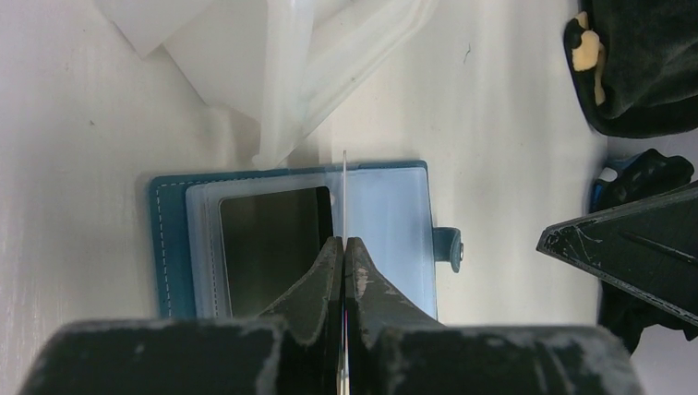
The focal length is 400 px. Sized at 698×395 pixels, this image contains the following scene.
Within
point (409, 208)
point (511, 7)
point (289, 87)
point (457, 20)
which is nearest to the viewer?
point (289, 87)

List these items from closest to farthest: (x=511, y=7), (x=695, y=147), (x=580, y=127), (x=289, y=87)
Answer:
1. (x=289, y=87)
2. (x=511, y=7)
3. (x=580, y=127)
4. (x=695, y=147)

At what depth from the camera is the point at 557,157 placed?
402 millimetres

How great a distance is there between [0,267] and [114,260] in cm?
2.8

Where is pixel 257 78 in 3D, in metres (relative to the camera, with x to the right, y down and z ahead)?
(-0.025, -0.032, 0.107)

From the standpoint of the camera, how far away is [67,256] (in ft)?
0.390

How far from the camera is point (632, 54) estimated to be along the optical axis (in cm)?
40.1

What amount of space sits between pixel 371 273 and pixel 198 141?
8.5 cm

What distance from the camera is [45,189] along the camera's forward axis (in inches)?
4.54

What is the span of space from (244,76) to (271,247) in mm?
68

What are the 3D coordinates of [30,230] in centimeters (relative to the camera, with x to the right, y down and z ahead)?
(-9.1, 0.9, 11.3)

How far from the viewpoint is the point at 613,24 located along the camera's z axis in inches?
16.11

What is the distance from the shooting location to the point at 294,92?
4.28 inches

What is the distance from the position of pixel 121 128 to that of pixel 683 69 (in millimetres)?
504

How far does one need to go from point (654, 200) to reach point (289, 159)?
0.163 meters

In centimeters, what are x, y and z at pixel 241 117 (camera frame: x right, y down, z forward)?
(-4.3, -3.2, 15.9)

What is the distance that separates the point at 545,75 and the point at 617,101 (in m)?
0.123

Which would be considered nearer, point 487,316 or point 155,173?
point 155,173

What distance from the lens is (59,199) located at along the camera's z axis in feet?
0.385

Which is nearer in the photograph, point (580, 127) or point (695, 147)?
point (580, 127)

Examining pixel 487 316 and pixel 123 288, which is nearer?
pixel 123 288

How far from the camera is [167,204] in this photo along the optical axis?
0.136 meters

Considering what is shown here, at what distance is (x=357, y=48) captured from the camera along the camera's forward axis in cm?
14.6
